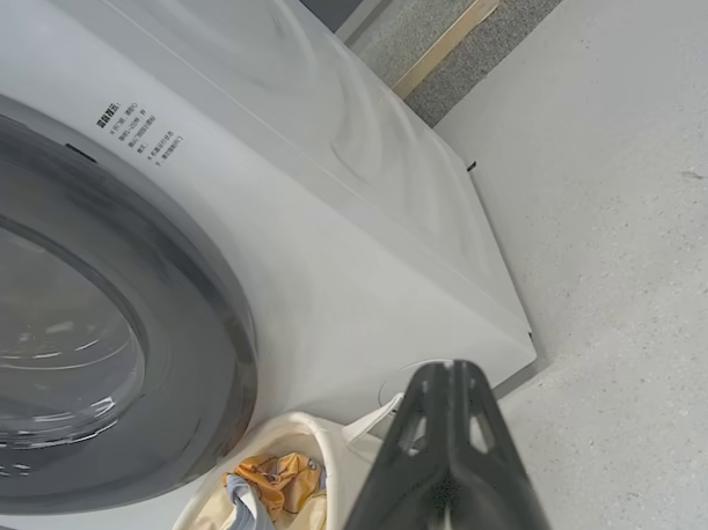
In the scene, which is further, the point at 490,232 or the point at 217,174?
the point at 490,232

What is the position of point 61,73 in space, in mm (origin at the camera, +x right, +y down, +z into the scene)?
(-177, -117, 388)

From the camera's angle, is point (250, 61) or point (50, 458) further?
point (50, 458)

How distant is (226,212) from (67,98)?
122 mm

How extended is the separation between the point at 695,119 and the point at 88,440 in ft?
2.44

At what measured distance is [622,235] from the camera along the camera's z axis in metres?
0.62

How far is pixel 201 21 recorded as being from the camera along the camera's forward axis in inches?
19.55

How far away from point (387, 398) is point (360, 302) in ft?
0.46

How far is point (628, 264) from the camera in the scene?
1.949ft

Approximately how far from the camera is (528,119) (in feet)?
2.89

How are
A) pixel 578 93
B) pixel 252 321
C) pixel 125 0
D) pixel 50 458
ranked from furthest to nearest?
pixel 578 93 > pixel 50 458 > pixel 252 321 > pixel 125 0

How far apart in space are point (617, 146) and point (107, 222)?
23.09 inches

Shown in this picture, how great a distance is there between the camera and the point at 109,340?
1.840ft

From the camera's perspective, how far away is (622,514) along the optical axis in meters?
0.46

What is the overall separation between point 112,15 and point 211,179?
0.12 meters

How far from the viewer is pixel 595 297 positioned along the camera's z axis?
0.61 m

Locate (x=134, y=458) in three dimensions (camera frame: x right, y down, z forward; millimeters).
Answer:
(-217, 196, 606)

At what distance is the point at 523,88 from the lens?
93.5 cm

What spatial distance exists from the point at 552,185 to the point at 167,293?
20.70 inches

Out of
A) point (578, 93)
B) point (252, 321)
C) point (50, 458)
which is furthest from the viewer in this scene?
point (578, 93)

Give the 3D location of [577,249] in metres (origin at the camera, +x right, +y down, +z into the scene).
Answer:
(0.269, -0.020, 0.666)

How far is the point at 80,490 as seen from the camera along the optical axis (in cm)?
63.6

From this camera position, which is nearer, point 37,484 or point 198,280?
point 198,280
